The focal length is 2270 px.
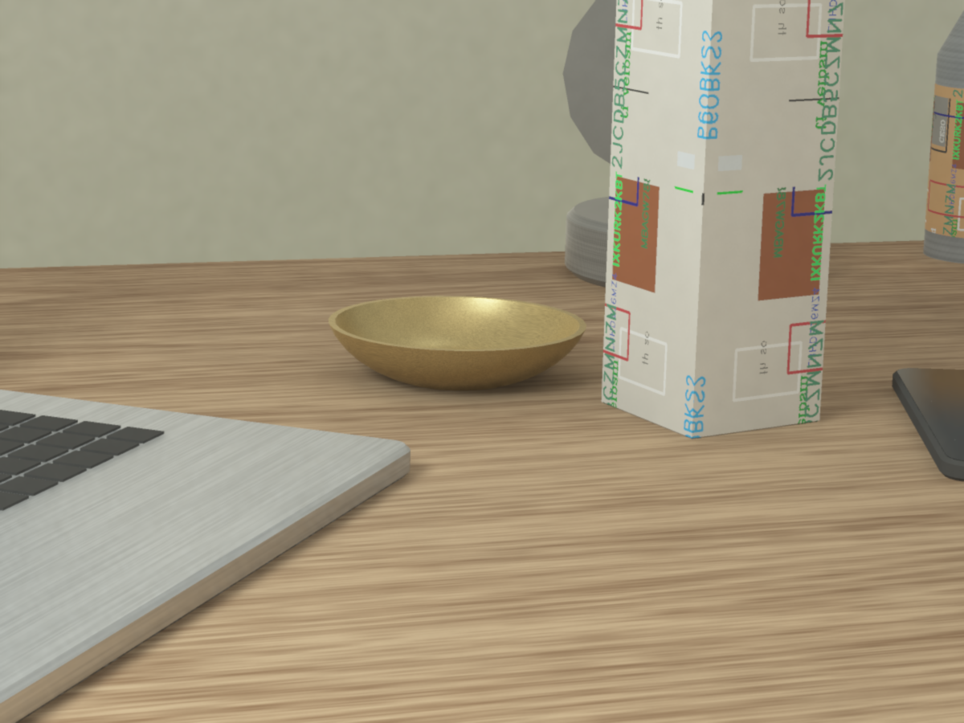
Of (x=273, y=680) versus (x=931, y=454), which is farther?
(x=931, y=454)

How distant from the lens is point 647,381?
0.946 m

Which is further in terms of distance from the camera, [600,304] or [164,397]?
[600,304]

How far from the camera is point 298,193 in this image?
377.0 centimetres

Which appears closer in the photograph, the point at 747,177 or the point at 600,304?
the point at 747,177

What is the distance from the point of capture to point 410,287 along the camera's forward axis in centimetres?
121.3

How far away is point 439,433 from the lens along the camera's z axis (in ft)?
3.027

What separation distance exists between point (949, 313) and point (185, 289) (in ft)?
1.310

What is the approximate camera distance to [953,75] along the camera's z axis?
1.304m

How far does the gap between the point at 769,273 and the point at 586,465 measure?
11.6 centimetres

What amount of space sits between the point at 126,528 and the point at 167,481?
57 mm

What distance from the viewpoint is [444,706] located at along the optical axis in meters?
0.637

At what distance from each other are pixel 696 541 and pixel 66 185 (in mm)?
2894

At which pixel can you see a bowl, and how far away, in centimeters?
(456, 332), 105.8 centimeters

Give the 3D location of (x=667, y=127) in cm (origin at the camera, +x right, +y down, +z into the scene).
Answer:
(7.5, -9.5, 91.6)

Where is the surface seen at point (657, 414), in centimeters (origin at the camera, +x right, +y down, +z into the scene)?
(7.3, 2.2, 94.2)

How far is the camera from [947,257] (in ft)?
4.347

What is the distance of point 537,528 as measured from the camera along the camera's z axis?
31.50 inches
